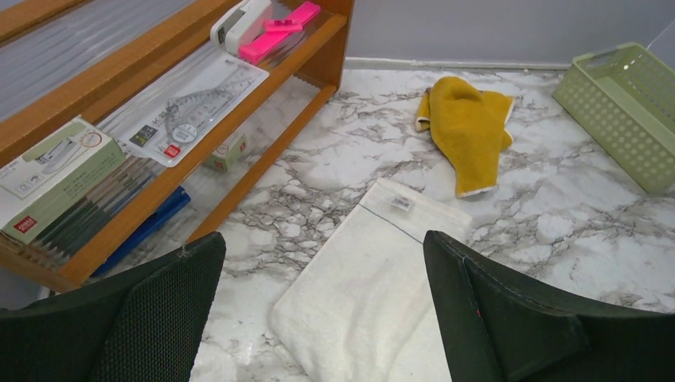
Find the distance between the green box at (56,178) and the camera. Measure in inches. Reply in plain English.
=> Seen from the camera, the green box at (56,178) lies at a depth of 11.4 inches.
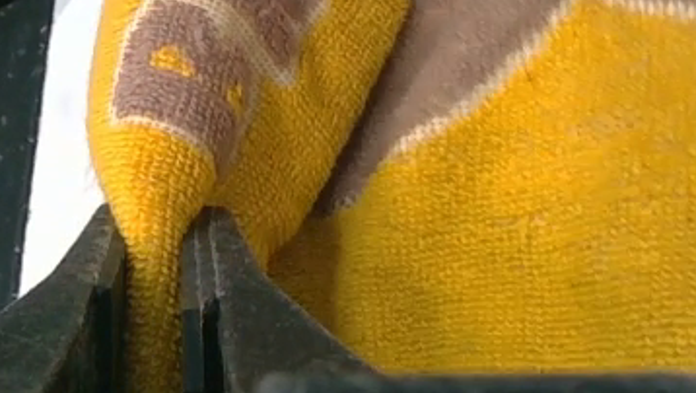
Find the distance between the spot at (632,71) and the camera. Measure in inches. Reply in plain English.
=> Seen from the camera, the spot at (632,71) lies at a depth of 5.6 inches.
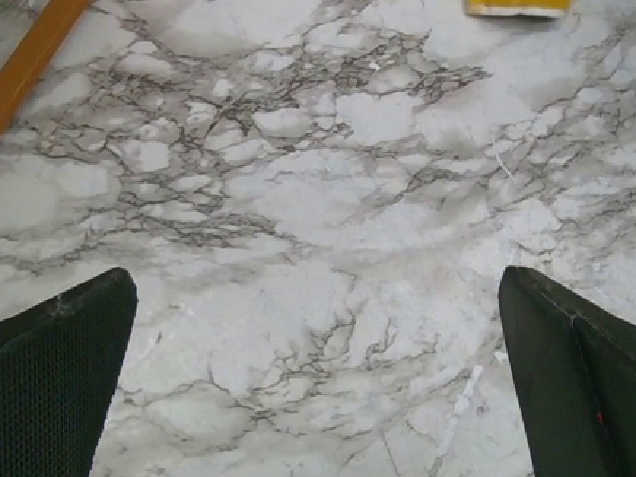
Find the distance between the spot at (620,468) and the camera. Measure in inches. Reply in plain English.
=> Seen from the camera, the spot at (620,468) lies at a depth of 3.5 inches.
